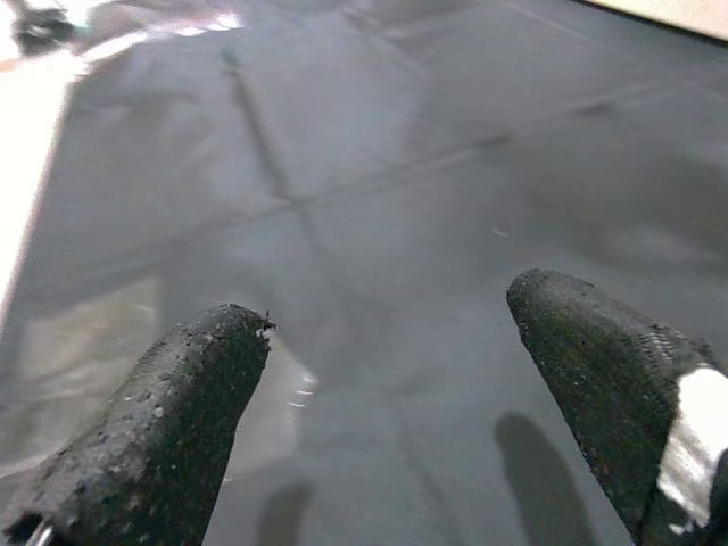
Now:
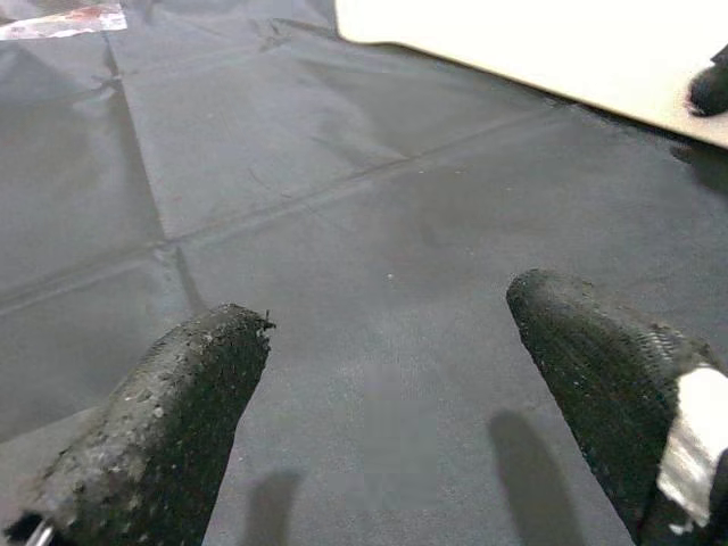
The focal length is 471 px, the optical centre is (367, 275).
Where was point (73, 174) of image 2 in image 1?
[206, 151]
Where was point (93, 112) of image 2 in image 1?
[219, 99]
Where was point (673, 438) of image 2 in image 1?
on the gripper
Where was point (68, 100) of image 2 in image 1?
[197, 90]
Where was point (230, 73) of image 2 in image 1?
[339, 62]
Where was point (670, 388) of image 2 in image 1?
on the gripper
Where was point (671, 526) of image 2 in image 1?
on the gripper
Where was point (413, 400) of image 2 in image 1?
hidden
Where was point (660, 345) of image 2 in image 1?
on the gripper
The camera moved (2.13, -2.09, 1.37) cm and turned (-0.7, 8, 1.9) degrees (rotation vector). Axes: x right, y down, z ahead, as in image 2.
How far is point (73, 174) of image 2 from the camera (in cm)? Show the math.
Same point in image 1: (206, 151)
Lens distortion: small
Corrected for the turn = (206, 151) rotated by (0.7, -8, -1.9) degrees = (123, 144)
Shift in x = 123 − 73 = 50 px
Pixels from centre = 123 − 367 = -244 px
Depth = (focal length × move right − pixels from centre × move ahead) / shift = (471 × 2.13 − (-244) × 1.37) / 50 = (1003.23 − (-334.28)) / 50 = 1337.51 / 50 = 26.8 cm
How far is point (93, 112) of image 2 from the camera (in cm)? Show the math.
Same point in image 1: (219, 99)
Lens distortion: small
Corrected for the turn = (219, 99) rotated by (0.7, -8, -1.9) degrees = (136, 89)
Shift in x = 136 − 93 = 43 px
Pixels from centre = 136 − 367 = -231 px
Depth = (focal length × move right − pixels from centre × move ahead) / shift = (471 × 2.13 − (-231) × 1.37) / 43 = (1003.23 − (-316.47)) / 43 = 1319.7 / 43 = 30.7 cm
